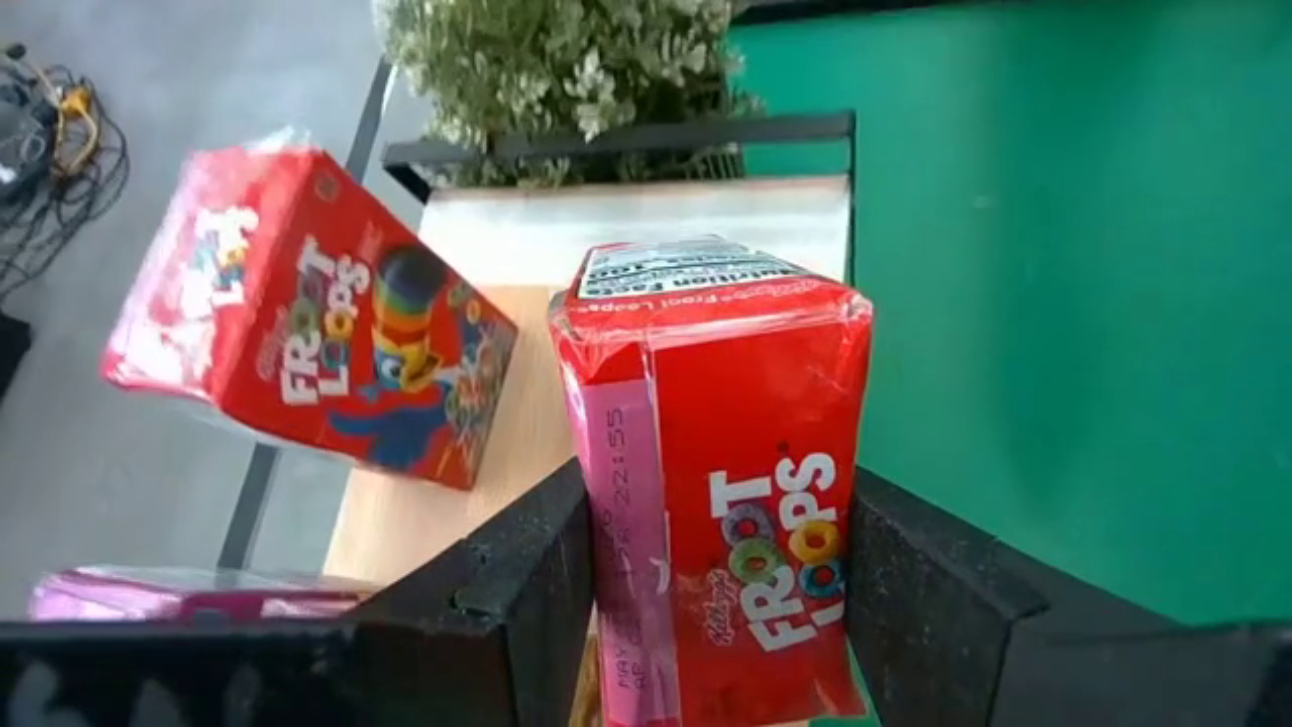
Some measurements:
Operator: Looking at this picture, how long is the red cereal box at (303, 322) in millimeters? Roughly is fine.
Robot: 124 mm.
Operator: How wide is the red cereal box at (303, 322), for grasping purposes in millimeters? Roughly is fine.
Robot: 73 mm.
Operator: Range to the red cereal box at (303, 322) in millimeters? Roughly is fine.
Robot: 172 mm.
